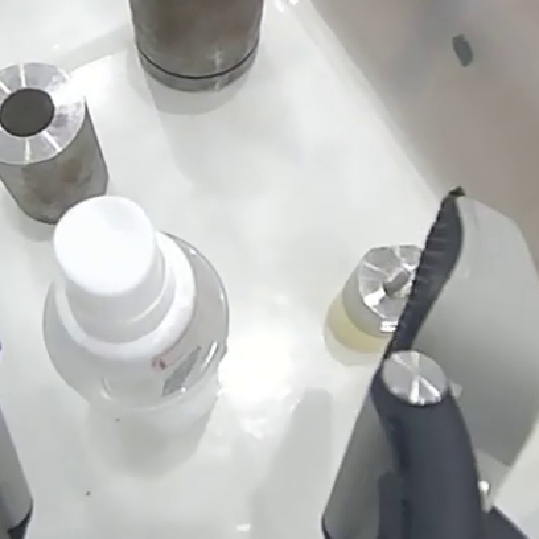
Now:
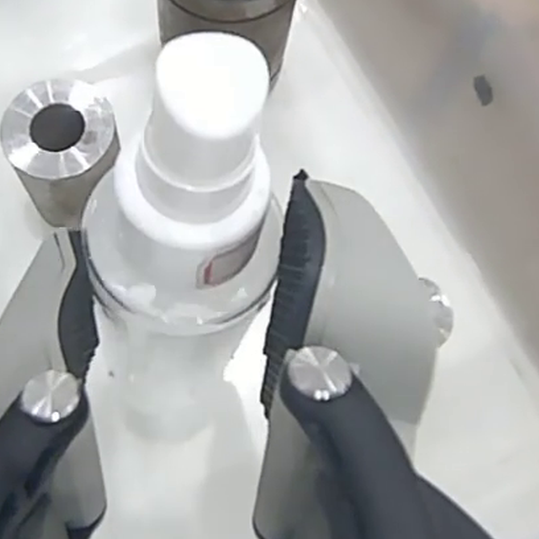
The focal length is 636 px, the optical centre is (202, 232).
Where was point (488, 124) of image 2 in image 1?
[470, 85]
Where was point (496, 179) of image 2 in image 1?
[481, 142]
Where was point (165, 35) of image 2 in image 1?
[135, 13]
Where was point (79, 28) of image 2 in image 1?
[52, 17]
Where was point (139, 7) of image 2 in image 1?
out of view
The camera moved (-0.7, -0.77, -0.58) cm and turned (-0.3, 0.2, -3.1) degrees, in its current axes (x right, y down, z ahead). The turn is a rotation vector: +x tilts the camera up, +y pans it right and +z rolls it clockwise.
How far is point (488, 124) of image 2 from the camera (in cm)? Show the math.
Match in image 1: (470, 85)
Lens distortion: too large to triangulate
Estimated depth ≈ 21.0 cm
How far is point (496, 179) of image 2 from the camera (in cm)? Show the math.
Match in image 1: (481, 142)
Lens distortion: too large to triangulate
Estimated depth ≈ 21.6 cm
